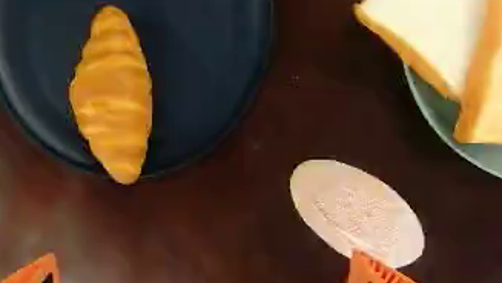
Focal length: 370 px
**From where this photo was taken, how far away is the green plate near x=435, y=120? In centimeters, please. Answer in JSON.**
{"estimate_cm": 28.6}

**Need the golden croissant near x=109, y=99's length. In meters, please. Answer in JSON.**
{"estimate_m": 0.140}

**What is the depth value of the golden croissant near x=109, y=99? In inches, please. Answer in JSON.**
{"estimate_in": 11.3}

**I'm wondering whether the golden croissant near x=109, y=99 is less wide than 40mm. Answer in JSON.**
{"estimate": false}

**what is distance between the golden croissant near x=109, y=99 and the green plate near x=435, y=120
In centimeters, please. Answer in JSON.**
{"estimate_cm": 25.6}

